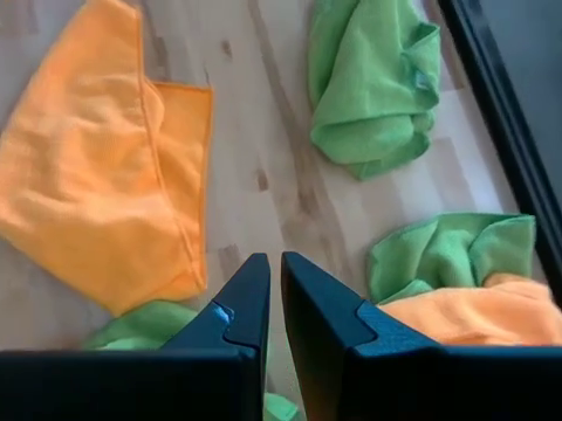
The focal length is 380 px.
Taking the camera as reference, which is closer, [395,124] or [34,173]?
[34,173]

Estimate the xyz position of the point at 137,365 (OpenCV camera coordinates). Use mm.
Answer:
(-13, 14, 32)

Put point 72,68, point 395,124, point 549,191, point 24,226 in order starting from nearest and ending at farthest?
point 24,226 → point 72,68 → point 395,124 → point 549,191

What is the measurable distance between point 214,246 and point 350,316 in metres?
0.274

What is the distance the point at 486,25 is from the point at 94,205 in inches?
77.80

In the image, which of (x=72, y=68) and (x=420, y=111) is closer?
(x=72, y=68)

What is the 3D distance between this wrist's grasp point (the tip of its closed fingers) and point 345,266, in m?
0.267

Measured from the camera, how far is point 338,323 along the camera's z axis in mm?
68

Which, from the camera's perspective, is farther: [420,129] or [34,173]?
[420,129]

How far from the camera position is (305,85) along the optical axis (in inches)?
15.69

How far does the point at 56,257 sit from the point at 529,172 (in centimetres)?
47.7

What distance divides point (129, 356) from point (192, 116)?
1.117 feet

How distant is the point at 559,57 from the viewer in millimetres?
1823

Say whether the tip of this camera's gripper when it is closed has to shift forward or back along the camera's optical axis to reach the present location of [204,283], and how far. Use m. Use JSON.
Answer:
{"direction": "forward", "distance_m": 0.207}

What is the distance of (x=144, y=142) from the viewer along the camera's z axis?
1.043 feet

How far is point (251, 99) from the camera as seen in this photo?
37.7 cm

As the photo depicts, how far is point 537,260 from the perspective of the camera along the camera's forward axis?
1.397 ft

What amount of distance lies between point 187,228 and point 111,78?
152 millimetres

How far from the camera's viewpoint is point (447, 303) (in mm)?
326

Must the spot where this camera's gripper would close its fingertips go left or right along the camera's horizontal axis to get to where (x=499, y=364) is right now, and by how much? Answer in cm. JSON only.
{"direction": "right", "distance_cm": 2.0}

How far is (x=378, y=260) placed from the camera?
36.3 centimetres

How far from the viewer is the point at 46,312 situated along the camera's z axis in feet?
0.933

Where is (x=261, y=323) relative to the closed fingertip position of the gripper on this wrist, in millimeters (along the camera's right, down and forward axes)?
(-4, 2, -44)

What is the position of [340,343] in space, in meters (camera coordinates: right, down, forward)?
(0.010, 0.022, 0.064)

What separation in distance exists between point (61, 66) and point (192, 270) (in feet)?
0.721

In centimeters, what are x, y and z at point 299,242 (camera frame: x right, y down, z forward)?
(1.6, 3.0, 35.9)

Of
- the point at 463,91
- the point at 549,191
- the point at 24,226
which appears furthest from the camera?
the point at 549,191
